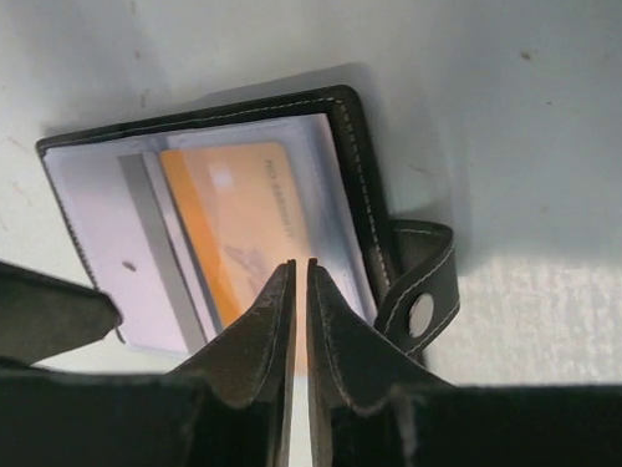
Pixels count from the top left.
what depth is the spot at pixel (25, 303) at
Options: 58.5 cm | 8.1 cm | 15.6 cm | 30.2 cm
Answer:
15.6 cm
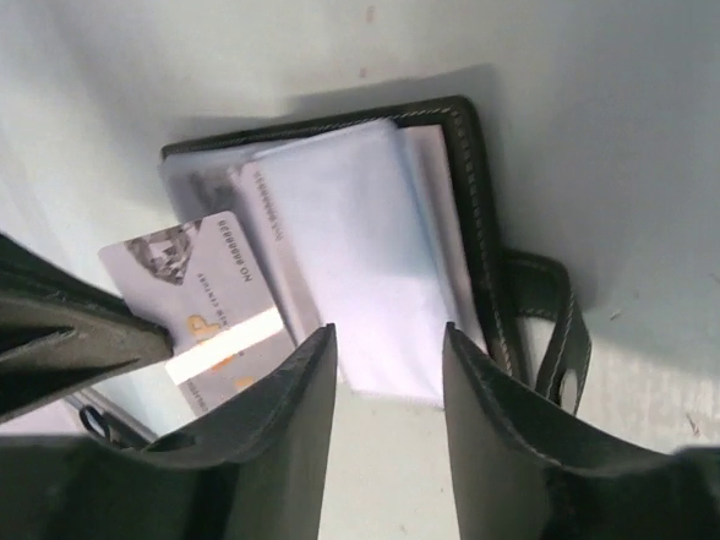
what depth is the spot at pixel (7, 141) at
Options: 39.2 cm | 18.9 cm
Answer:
39.2 cm
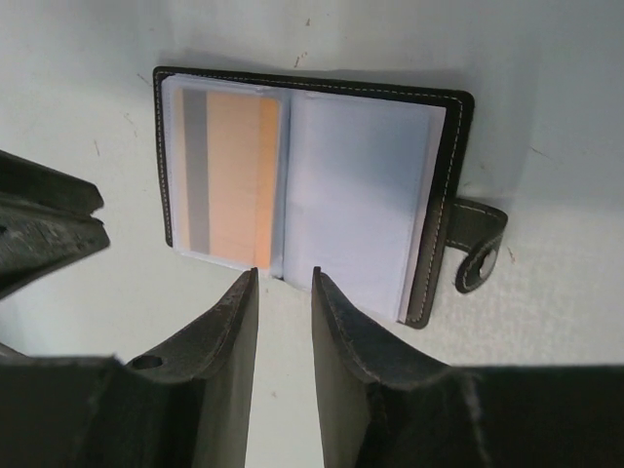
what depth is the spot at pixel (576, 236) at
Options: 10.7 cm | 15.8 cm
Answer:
15.8 cm
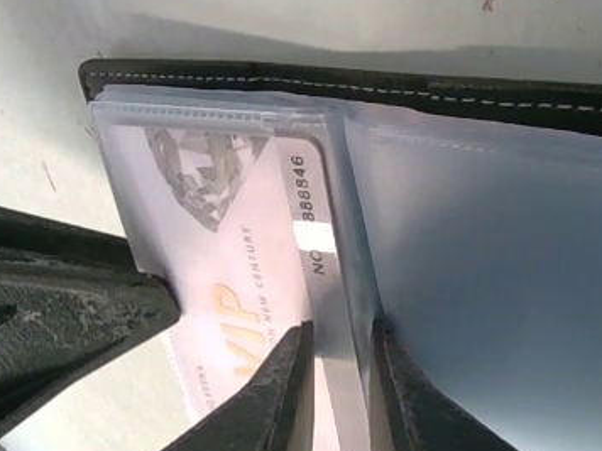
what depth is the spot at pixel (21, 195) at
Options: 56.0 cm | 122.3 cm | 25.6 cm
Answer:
25.6 cm
